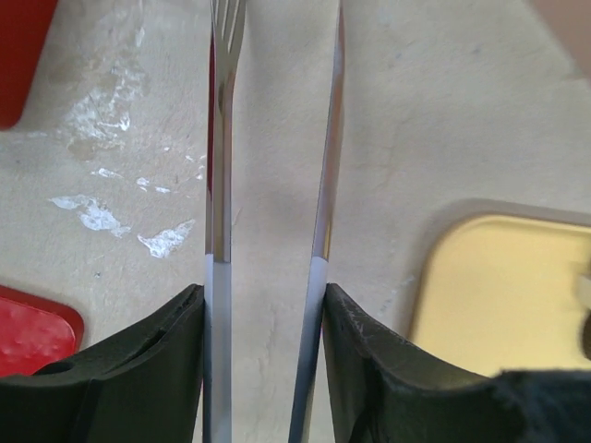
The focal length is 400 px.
### distance from camera to the spot at (x=143, y=180) (cm)? No need to be exact. Answer in a sentence.
It's 20 cm away.

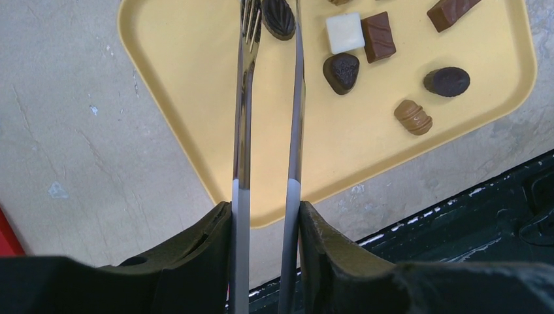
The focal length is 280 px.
### distance from camera to the spot at (x=489, y=234) (cm)? No need to be exact. Answer in a sentence.
It's 29 cm away.

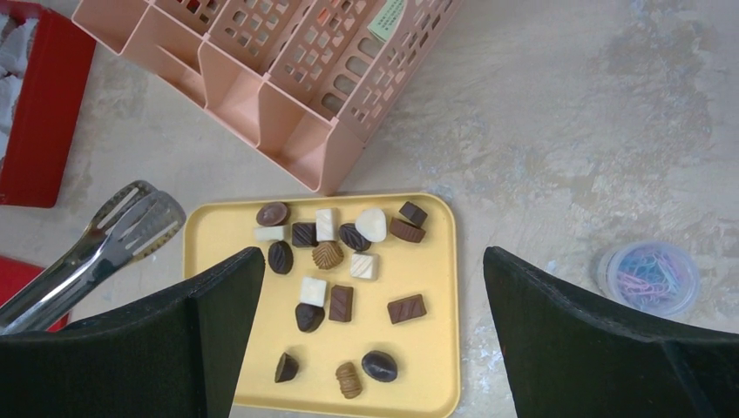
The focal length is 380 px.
### distance from camera to the spot at (x=14, y=236) (cm)? No need to be exact. Answer in a sentence.
It's 51 cm away.

